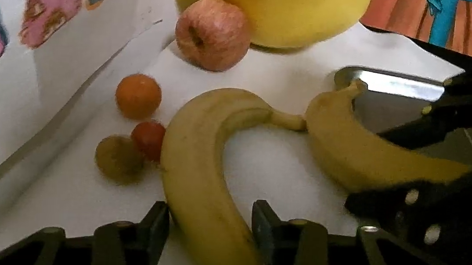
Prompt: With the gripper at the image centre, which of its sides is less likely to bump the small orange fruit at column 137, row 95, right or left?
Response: right

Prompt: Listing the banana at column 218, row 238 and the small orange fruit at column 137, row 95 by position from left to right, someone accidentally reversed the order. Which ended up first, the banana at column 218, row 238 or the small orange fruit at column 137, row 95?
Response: the banana

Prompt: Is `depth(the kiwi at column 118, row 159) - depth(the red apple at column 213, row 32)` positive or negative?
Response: negative

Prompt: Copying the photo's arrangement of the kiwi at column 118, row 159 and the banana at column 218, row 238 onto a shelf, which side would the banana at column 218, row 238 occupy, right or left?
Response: right

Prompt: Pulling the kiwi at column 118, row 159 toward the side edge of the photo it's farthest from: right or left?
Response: right

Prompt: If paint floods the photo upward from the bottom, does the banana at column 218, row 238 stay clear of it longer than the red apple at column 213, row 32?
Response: no

